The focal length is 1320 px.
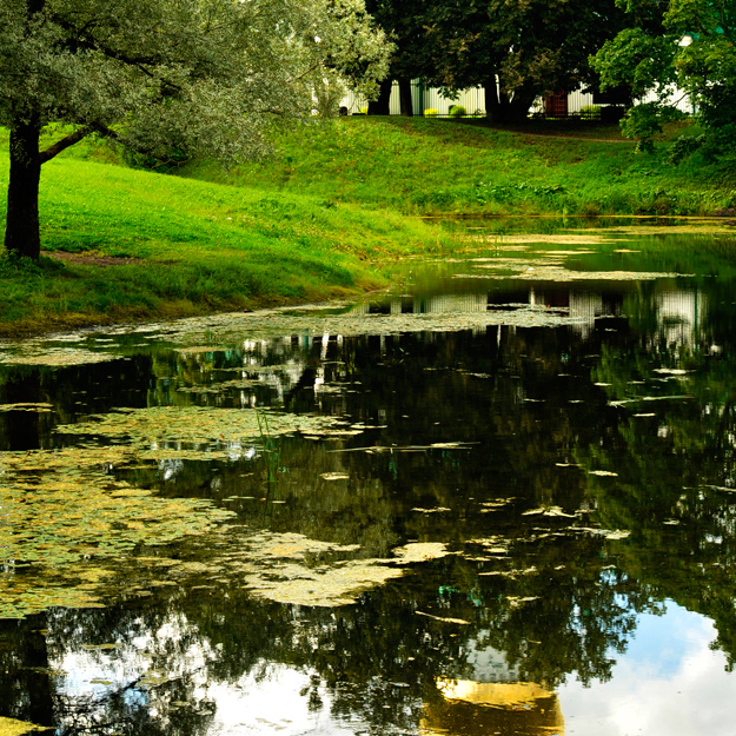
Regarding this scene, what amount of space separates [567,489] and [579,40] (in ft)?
184

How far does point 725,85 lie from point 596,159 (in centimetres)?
864

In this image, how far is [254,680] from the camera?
6.46 metres

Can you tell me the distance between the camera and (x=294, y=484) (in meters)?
10.4

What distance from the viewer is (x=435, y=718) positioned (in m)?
5.93

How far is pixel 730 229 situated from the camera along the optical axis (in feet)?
151

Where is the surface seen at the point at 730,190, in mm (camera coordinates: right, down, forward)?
(14521, -7114, 53776)

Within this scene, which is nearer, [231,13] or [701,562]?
[701,562]

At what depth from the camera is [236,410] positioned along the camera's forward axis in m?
13.7

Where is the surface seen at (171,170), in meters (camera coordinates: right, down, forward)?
(-8.23, -8.27, 55.38)

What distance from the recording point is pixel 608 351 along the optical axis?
1819cm

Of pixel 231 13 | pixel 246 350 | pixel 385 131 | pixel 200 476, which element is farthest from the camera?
pixel 385 131

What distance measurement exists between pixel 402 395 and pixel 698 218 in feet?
131

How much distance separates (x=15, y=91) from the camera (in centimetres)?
1949

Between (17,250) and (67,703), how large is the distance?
58.3 feet

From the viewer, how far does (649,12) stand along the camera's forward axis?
58685mm

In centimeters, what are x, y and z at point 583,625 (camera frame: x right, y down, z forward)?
(116, 139, 717)

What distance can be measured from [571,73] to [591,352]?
159 feet

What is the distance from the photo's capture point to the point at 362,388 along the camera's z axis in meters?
15.3

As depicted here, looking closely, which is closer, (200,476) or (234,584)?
(234,584)

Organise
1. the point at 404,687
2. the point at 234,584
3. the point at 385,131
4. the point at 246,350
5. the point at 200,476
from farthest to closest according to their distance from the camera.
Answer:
the point at 385,131
the point at 246,350
the point at 200,476
the point at 234,584
the point at 404,687

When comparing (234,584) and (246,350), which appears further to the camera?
(246,350)

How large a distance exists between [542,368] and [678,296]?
9.39 meters
